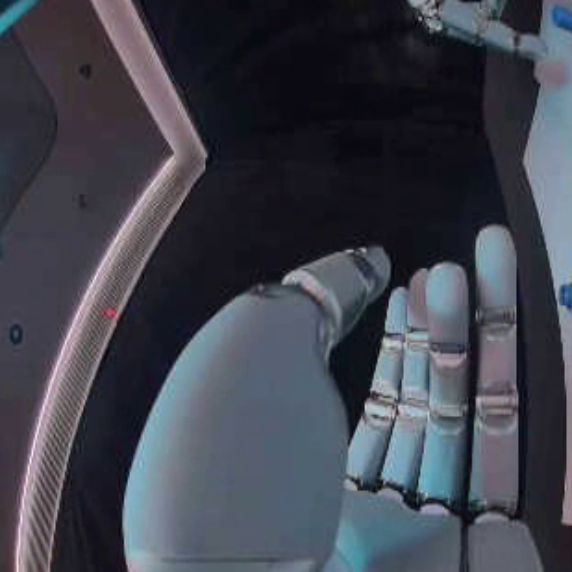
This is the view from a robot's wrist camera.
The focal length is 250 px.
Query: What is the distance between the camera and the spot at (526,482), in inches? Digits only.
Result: 6.1
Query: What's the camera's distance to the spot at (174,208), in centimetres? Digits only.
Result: 136.9
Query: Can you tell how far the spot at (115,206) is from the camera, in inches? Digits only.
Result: 46.7
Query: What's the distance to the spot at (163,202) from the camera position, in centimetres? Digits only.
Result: 132.4
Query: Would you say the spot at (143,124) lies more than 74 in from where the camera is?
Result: nope
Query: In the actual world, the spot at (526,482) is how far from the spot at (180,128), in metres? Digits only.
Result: 1.567
